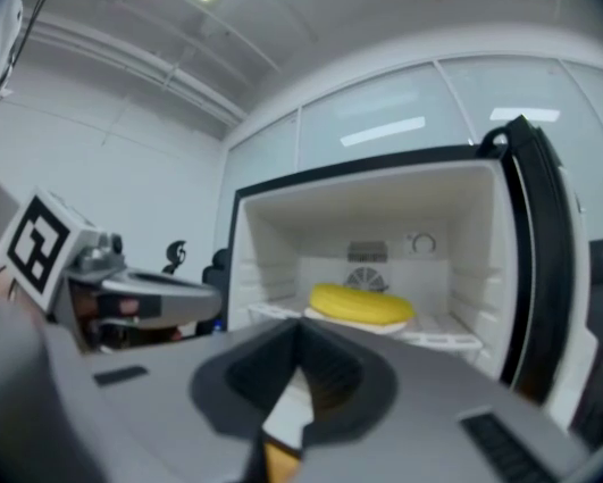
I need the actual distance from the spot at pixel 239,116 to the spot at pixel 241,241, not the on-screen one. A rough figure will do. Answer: Roughly 2.14 m.
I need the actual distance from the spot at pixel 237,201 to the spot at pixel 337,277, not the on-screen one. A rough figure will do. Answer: Roughly 0.27 m.
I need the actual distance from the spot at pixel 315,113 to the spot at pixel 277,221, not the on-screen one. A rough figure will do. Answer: Roughly 1.21 m.
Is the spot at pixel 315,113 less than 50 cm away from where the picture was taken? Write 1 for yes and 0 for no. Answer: 0
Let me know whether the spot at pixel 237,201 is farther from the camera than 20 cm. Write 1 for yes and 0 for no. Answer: 1
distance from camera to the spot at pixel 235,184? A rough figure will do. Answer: Roughly 1.58 m.
